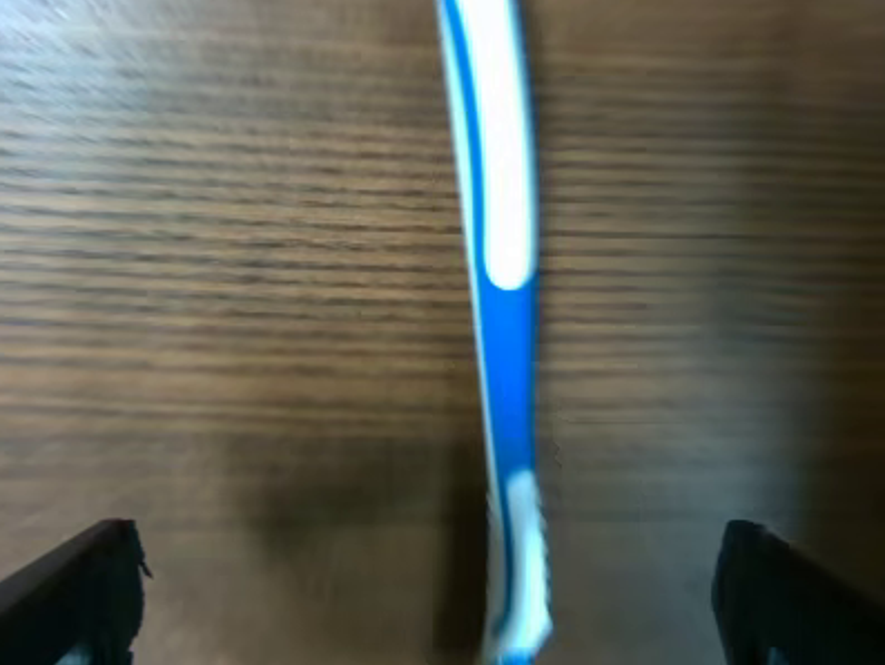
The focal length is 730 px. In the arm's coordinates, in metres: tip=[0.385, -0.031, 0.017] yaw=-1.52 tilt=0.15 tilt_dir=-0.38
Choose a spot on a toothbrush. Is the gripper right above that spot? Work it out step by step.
Toothbrush: at (484, 63)
Going straight down, the gripper lands at: (416, 445)
Gap right in the image ≈ 0.009 m
Gap up in the image ≈ 0.062 m
Image right, in the arm's axes = (cos(yaw), sin(yaw)) = (cos(-1.52), sin(-1.52)) = (0.051, -0.999)
Image up, in the arm's axes = (-sin(yaw), cos(yaw)) = (0.999, 0.051)
Move = gap right * image right + gap up * image up = 0.009 * (0.051, -0.999) + 0.062 * (0.999, 0.051) = (0.062, -0.006) m
Goal = tip + move = (0.385, -0.031) + (0.062, -0.006) = (0.447, -0.037) m
Distance to move = sqrt(0.062^2 + (-0.006)^2) = 0.062 m
Lined up (within 0.02 m)? 0.062 >= 0.02, so no
